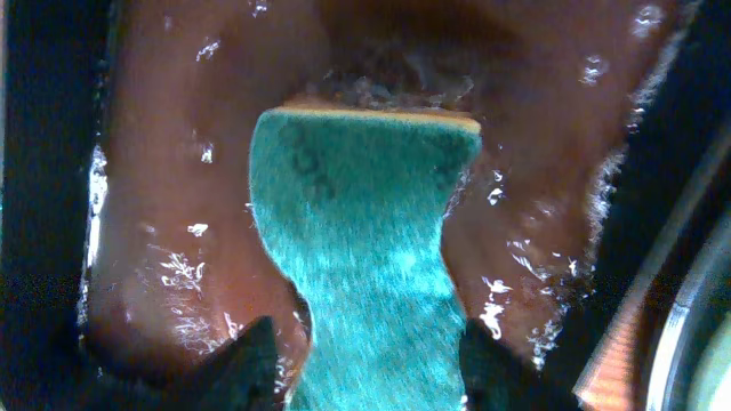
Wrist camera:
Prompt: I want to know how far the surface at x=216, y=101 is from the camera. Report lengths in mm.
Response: 126 mm.

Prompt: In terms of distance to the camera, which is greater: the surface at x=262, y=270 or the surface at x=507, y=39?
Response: The surface at x=262, y=270.

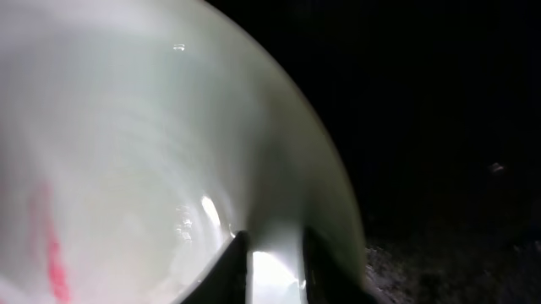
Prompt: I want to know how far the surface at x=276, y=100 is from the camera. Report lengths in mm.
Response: 88 mm.

